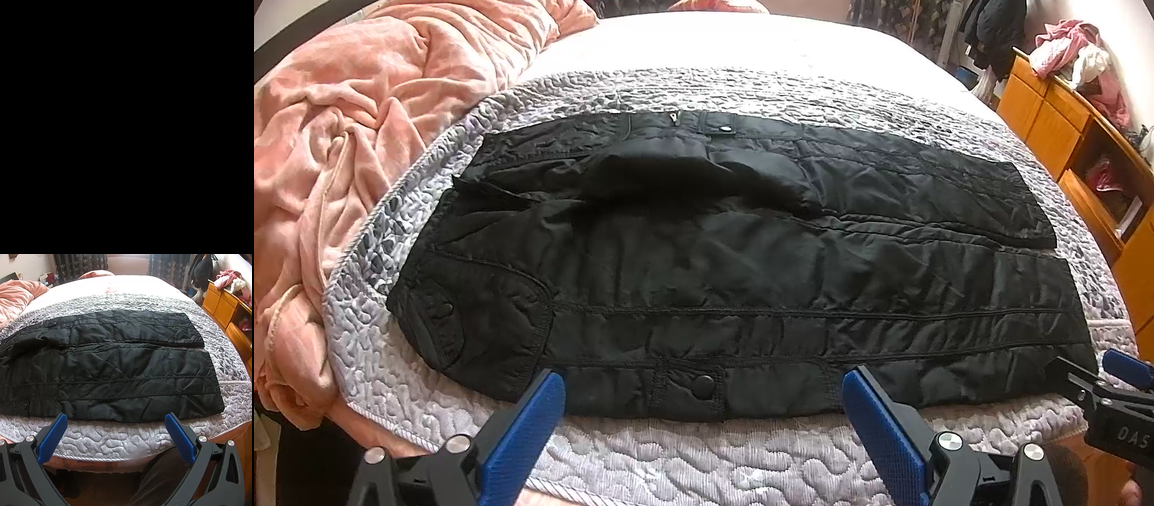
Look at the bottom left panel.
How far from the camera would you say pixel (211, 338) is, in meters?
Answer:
0.406
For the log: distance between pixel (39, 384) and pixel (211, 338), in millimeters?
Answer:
660
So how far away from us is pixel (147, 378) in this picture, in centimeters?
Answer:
28.2
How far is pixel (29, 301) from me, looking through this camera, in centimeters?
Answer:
69.3
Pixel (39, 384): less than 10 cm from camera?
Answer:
nope
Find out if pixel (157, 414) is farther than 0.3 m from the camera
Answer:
nope
